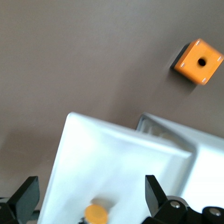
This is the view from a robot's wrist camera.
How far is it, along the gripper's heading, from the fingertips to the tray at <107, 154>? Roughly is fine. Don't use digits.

twelve centimetres

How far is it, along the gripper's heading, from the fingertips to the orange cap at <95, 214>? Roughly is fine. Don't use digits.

eleven centimetres

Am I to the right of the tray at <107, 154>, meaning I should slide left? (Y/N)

N

